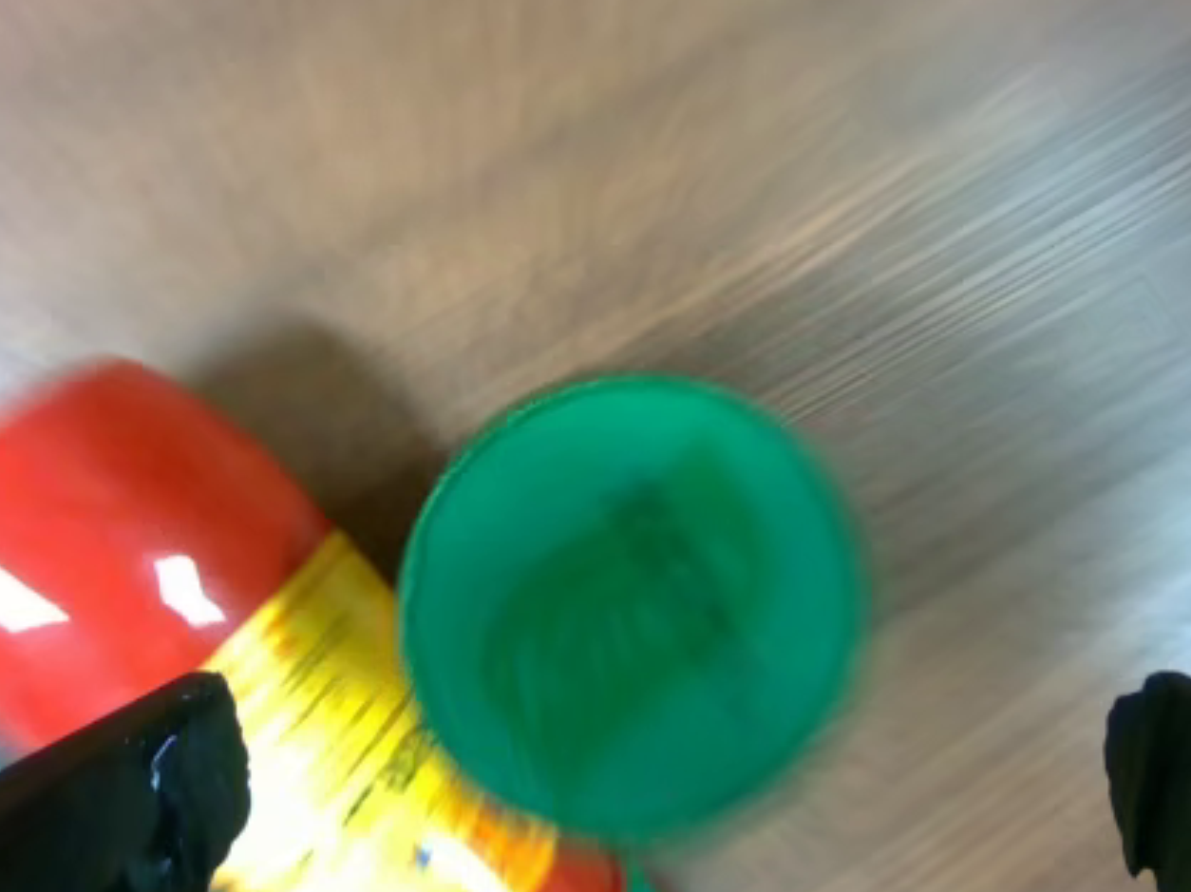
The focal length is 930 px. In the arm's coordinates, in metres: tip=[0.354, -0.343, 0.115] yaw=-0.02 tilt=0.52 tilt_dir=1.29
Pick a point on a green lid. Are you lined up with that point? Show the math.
Green lid: pixel (636, 588)
Going straight down, the gripper lands at: (646, 639)
Error right in the image ≈ -0.002 m
Error up in the image ≈ 0.008 m
Image right, in the arm's axes = (cos(yaw), sin(yaw)) = (cos(-0.02), sin(-0.02)) = (1.000, -0.020)
Image up, in the arm's axes = (-sin(yaw), cos(yaw)) = (0.020, 1.000)
Move = error right × image right + error up × image up = -0.002 × (1.000, -0.020) + 0.008 × (0.020, 1.000) = (-0.002, 0.008) m
Goal = tip + move = (0.354, -0.343) + (-0.002, 0.008) = (0.352, -0.335) m
Length of the move = √((-0.002)² + 0.008²) = 0.008 m
Lined up (within 0.02 m)? 0.008 < 0.02, so yes
